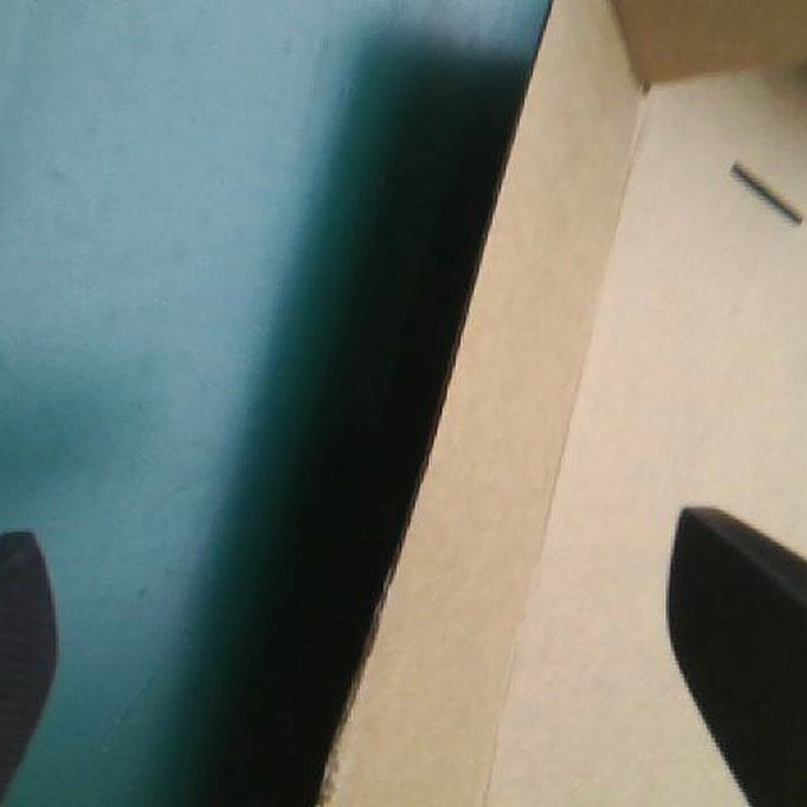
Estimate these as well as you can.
What's the camera's distance to the box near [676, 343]?
A: 4.8 centimetres
B: 8.9 centimetres
C: 16.7 centimetres
D: 31.1 centimetres
Answer: D
What direction, left or right, puts the gripper in line with the box?
A: left
B: right
Answer: B
